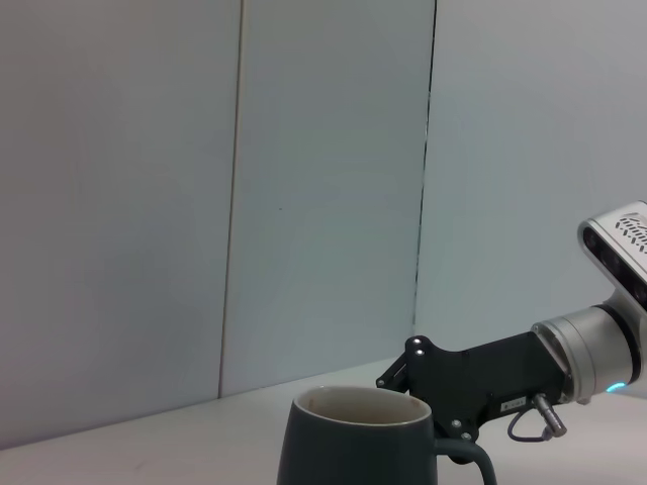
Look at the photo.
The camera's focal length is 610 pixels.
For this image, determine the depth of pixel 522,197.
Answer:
885 millimetres
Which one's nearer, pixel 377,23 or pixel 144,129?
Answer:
pixel 144,129
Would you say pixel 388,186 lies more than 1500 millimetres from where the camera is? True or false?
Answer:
false
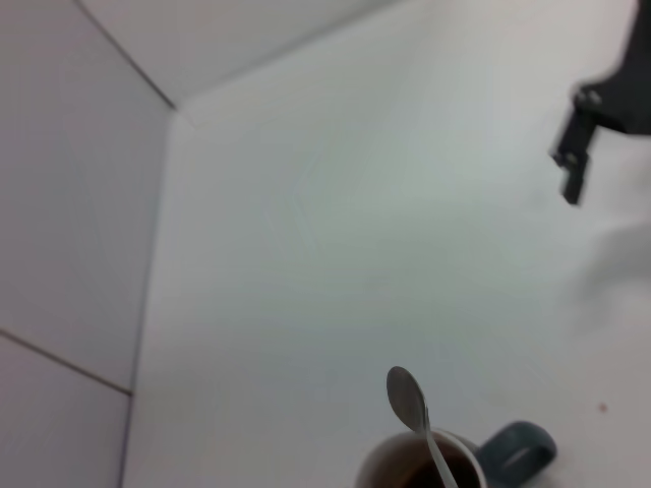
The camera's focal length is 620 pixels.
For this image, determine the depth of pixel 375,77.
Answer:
641 millimetres
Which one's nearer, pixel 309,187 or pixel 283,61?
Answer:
pixel 309,187
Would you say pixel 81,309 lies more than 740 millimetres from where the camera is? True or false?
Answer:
false
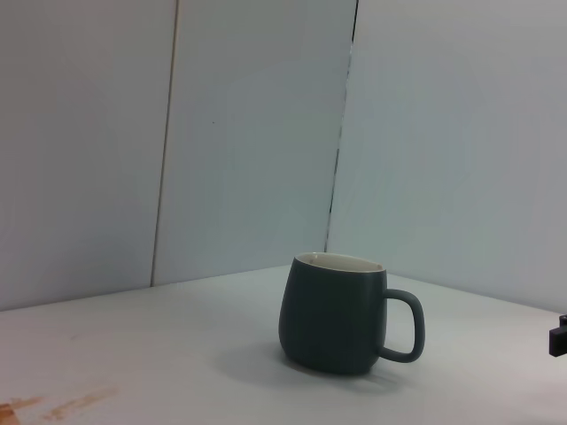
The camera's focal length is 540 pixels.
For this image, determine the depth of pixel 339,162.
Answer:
979 millimetres
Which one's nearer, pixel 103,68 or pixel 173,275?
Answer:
pixel 103,68
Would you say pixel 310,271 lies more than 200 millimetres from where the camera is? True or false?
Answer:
true
